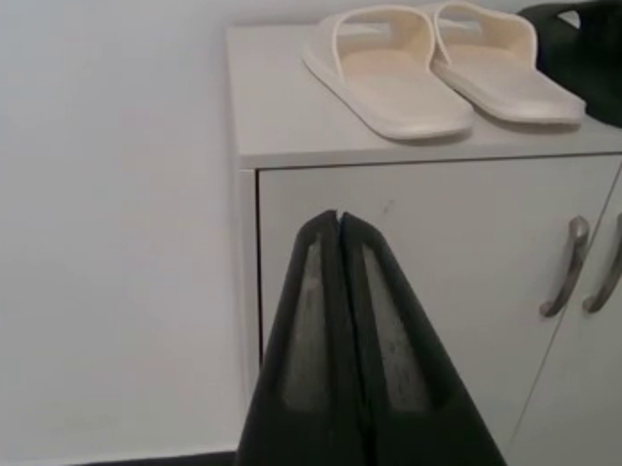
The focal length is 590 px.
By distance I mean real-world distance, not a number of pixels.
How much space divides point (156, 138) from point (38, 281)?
227mm

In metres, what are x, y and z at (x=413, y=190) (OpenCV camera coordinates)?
(0.061, -0.026, 0.351)

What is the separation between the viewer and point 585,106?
36.1 cm

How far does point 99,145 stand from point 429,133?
37.7 cm

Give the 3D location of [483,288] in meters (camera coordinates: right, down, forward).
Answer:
(0.120, 0.039, 0.411)

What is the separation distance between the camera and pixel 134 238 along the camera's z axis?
2.103ft

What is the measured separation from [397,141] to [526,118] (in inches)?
3.12

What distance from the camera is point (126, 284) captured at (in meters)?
0.671

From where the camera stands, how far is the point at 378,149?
0.332 m

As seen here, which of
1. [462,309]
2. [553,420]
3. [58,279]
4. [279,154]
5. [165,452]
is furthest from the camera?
[165,452]

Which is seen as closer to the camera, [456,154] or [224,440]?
[456,154]

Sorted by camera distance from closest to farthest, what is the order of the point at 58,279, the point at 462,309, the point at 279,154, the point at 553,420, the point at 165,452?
the point at 279,154 < the point at 462,309 < the point at 553,420 < the point at 58,279 < the point at 165,452

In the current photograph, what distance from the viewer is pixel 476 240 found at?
0.384 meters

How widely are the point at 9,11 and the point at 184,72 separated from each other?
0.521 ft

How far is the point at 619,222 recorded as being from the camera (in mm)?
399

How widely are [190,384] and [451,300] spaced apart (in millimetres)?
478

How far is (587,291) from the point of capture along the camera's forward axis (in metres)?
0.433

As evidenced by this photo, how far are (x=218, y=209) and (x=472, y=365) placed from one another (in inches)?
12.47

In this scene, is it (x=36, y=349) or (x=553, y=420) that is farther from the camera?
(x=36, y=349)

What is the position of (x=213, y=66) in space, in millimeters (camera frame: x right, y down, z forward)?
(-94, -159, 560)

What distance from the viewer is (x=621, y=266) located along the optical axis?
40.8cm

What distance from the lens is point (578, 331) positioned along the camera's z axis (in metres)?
0.456

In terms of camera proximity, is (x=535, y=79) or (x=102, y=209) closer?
(x=535, y=79)
